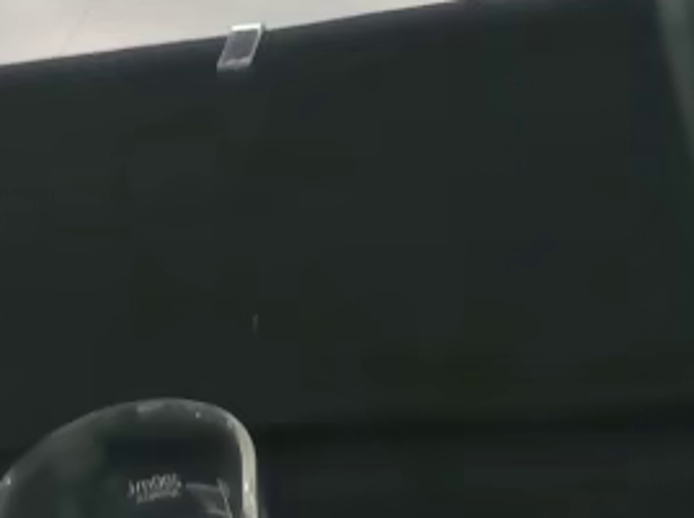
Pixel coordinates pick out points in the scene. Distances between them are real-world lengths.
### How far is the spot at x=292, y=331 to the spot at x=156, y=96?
The spot at x=156, y=96 lies at a distance from the spot at x=292, y=331 of about 24.2 centimetres.

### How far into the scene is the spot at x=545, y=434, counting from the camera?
The spot at x=545, y=434 sits 51.3 centimetres from the camera.

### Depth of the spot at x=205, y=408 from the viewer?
Looking through the camera, the spot at x=205, y=408 is about 39.6 centimetres away.

